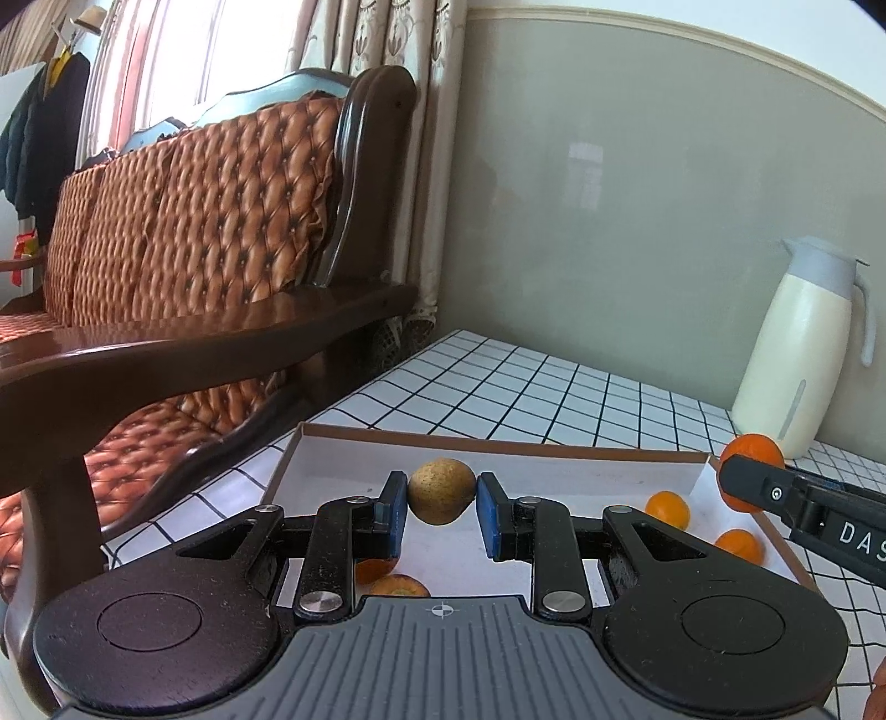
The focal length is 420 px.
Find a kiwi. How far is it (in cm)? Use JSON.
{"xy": [441, 488], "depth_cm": 13.3}
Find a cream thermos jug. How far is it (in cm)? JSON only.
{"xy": [792, 373], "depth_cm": 35.4}
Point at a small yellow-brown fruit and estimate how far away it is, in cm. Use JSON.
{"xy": [395, 583], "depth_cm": 18.6}
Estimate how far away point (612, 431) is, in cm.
40.9
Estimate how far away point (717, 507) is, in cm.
27.0
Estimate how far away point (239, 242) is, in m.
0.527
